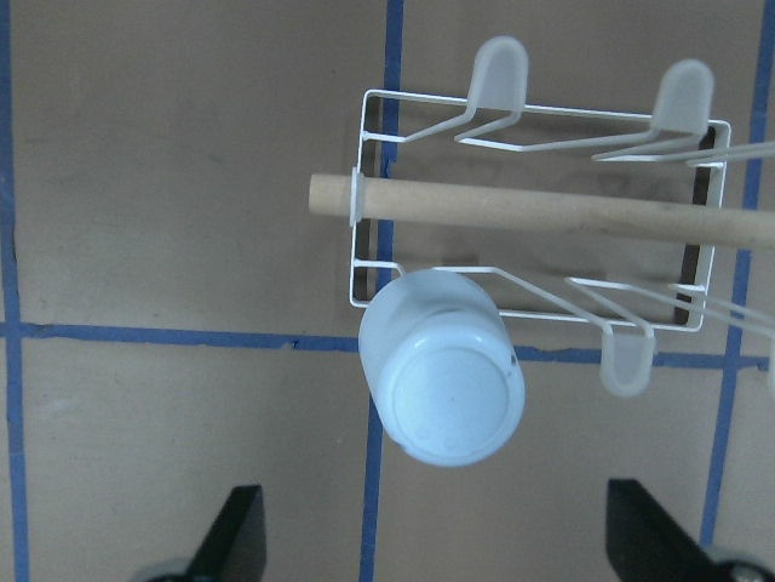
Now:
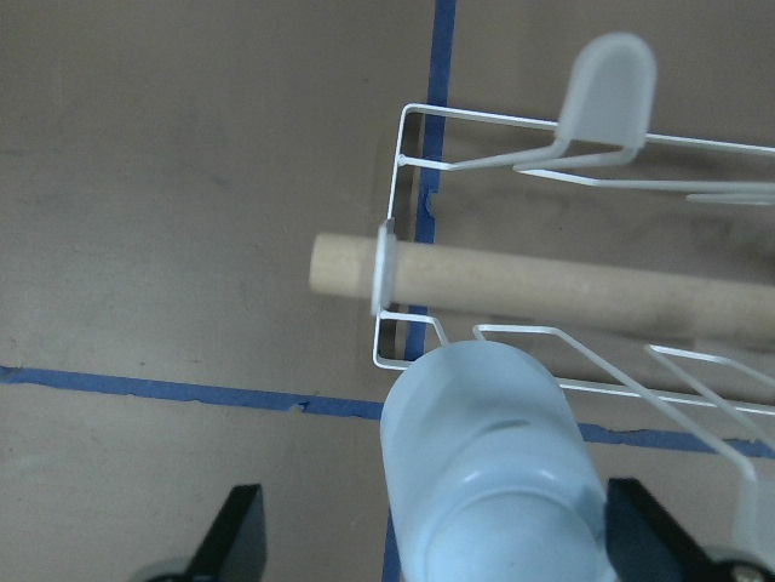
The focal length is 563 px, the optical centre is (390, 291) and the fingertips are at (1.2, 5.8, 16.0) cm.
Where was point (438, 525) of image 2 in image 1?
[401, 373]
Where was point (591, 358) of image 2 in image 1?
[523, 285]
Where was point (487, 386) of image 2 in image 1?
[434, 291]
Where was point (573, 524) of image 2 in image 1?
[493, 369]
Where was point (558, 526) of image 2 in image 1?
[483, 371]
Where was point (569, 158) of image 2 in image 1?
[484, 125]
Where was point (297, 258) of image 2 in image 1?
[284, 221]
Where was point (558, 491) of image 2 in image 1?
[483, 347]
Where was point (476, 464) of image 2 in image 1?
[426, 333]
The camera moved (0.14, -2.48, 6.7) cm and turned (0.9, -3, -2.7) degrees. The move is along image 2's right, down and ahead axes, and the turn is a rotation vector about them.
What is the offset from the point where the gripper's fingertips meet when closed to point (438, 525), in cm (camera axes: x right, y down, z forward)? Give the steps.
In image 1: (401, 373)
Lens distortion: small
Corrected for the turn = (401, 373) rotated by (-0.9, 3, 2.7) degrees = (426, 383)
Disparity in y = 383 - 525 = -142 px
Pixels from centre = 383 - 291 = 92 px
Depth = (focal length · move down - pixels from centre · move ahead) / disparity = (563 · (-2.48) - 92 · 6.7) / (-142) = (-1396.24 - 616.4) / (-142) = -2012.64 / (-142) = 14.2 cm
Right of the camera = (x - centre x) · depth / focal length = (438 - 390) · 14.2 / 563 = 1.2 cm
Down from the camera = (y - centre y) · depth / focal length = (525 - 291) · 14.2 / 563 = 5.9 cm
From the fingertips = (right, down, depth) - fingertips = (1.2, 5.9, 14.2) - (1.2, 5.8, 16.0) = (0.0, 0.1, -1.8) cm
Between the fingers? yes
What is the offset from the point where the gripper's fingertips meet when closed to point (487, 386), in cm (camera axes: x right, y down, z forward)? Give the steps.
In image 1: (434, 291)
Lens distortion: small
Corrected for the turn = (434, 291) rotated by (-0.9, 3, 2.7) degrees = (464, 303)
Disparity in y = 303 - 386 = -83 px
Pixels from centre = 303 - 291 = 12 px
Depth = (focal length · move down - pixels from centre · move ahead) / disparity = (563 · (-2.48) - 12 · 6.7) / (-83) = (-1396.24 - 80.4) / (-83) = -1476.64 / (-83) = 17.8 cm
Right of the camera = (x - centre x) · depth / focal length = (487 - 390) · 17.8 / 563 = 3.1 cm
Down from the camera = (y - centre y) · depth / focal length = (386 - 291) · 17.8 / 563 = 3.0 cm
From the fingertips = (right, down, depth) - fingertips = (3.1, 3.0, 17.8) - (1.2, 5.8, 16.0) = (1.9, -2.8, 1.8) cm
Between the fingers? no
